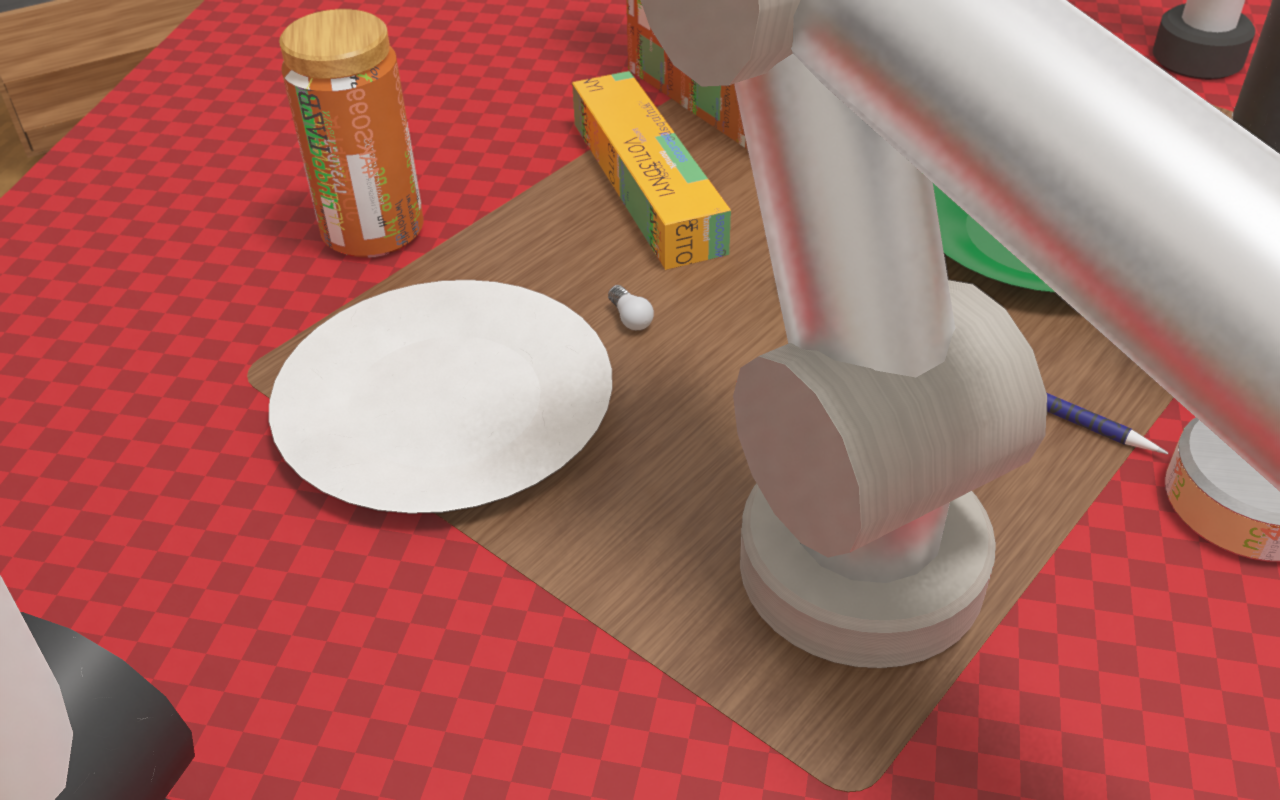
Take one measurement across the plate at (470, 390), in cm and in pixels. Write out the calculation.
Physical size: about 19.4 cm
Opposite edges: (270, 424), (610, 367)
Apparent size = sqrt((610 - 270)^2 + (424 - 367)^2) = 345 px
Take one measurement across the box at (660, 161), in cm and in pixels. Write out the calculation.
Physical size: about 5.5 cm
Opposite edges: (616, 189), (684, 147)
Apparent size = sqrt((684 - 616)^2 + (189 - 147)^2) = 80 px
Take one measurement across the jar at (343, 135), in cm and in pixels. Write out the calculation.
Physical size: about 6.8 cm
Opposite edges: (299, 146), (406, 120)
Apparent size = sqrt((406 - 299)^2 + (146 - 120)^2) = 110 px
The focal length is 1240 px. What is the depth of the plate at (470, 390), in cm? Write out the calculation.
Distance from the camera = focal length * physical size / apparent size = 1240 * 19.4 / 345 = 69.7 cm
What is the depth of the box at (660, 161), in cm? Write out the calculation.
Distance from the camera = focal length * physical size / apparent size = 1240 * 5.5 / 80 = 85.2 cm
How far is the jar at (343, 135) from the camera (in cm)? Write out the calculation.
Distance from the camera = focal length * physical size / apparent size = 1240 * 6.8 / 110 = 76.7 cm
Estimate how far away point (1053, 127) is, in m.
0.372
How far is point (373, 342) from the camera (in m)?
0.749
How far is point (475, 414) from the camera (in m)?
0.708
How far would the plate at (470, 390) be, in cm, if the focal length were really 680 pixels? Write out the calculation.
Distance from the camera = focal length * physical size / apparent size = 680 * 19.4 / 345 = 38.2 cm
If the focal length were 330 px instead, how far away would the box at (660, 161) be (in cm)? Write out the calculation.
Distance from the camera = focal length * physical size / apparent size = 330 * 5.5 / 80 = 22.7 cm
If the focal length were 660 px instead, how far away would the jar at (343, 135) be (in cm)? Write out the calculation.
Distance from the camera = focal length * physical size / apparent size = 660 * 6.8 / 110 = 40.8 cm
